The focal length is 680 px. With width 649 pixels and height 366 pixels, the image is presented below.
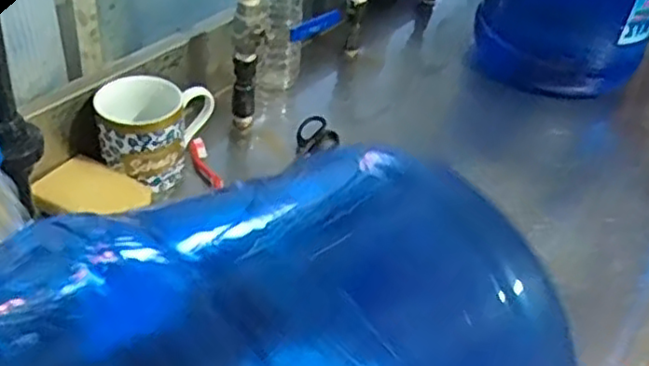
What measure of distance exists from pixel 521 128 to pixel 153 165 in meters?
0.528

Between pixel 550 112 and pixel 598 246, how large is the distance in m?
0.269

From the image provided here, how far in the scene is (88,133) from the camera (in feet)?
2.372

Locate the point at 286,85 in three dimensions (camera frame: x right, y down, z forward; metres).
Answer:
(-0.052, -0.135, 0.946)

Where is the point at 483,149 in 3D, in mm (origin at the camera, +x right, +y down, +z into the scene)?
(204, -42, 877)

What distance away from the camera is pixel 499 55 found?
0.987m

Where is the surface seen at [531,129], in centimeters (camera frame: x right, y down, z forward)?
(29.6, -7.7, 98.0)

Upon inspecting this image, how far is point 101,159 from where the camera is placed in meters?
0.733

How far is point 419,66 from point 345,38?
27.3 cm

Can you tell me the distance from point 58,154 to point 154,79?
13.0cm

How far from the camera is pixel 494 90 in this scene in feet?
3.241

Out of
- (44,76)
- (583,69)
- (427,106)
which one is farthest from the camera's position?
(427,106)

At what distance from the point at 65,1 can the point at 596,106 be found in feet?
2.375

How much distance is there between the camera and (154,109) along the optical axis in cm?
73.8

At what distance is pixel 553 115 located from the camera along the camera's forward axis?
3.252 feet

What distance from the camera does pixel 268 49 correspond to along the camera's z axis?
91.9 centimetres

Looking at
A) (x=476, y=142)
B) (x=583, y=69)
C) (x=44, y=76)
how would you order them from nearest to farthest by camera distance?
(x=44, y=76), (x=476, y=142), (x=583, y=69)

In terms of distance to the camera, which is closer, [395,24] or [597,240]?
[597,240]

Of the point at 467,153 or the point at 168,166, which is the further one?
the point at 467,153

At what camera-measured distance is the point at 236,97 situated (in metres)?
0.843

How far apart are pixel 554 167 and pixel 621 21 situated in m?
0.221

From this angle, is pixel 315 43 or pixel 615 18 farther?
pixel 315 43

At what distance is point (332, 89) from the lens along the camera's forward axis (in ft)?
3.448
